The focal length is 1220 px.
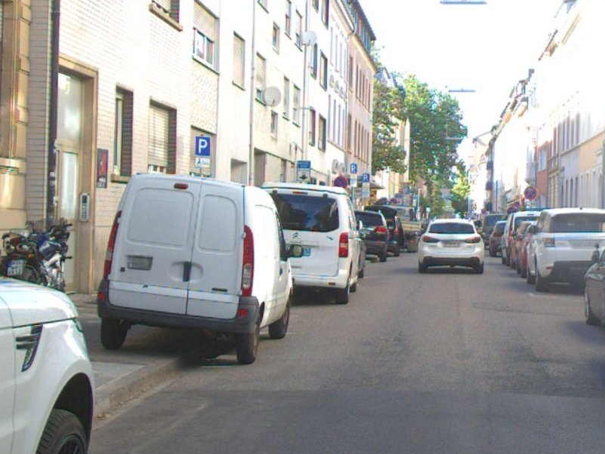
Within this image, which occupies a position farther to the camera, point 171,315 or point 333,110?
point 333,110

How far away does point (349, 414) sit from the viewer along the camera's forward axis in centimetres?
958

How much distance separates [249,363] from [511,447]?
5052 millimetres

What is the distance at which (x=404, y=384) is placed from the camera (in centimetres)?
1100

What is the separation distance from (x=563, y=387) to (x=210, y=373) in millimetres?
3446

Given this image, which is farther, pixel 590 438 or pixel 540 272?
pixel 540 272

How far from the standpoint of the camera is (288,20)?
45075 millimetres

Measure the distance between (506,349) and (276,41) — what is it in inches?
1161

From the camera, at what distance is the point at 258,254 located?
40.9ft

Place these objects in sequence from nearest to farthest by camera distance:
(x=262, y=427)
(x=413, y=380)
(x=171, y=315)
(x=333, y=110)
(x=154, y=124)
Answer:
1. (x=262, y=427)
2. (x=413, y=380)
3. (x=171, y=315)
4. (x=154, y=124)
5. (x=333, y=110)

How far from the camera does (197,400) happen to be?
33.8ft

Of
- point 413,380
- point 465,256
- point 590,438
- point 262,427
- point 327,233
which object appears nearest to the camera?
point 590,438

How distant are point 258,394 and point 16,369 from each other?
6.40m

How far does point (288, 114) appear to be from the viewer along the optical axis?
1780 inches

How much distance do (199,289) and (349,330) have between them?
4.21 metres

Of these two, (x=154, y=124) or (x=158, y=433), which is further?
(x=154, y=124)

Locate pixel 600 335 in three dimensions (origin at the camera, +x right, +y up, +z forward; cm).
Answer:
(400, -139, 1606)

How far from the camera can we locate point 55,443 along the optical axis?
4733 millimetres

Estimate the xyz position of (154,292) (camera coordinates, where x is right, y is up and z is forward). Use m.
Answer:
(-1.46, -0.63, 12.41)

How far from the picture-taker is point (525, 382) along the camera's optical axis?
438 inches

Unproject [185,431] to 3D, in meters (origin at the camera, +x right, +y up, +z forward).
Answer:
(-0.82, -1.39, 8.82)

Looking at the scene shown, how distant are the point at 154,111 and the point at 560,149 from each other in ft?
143

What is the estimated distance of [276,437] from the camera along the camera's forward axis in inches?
337
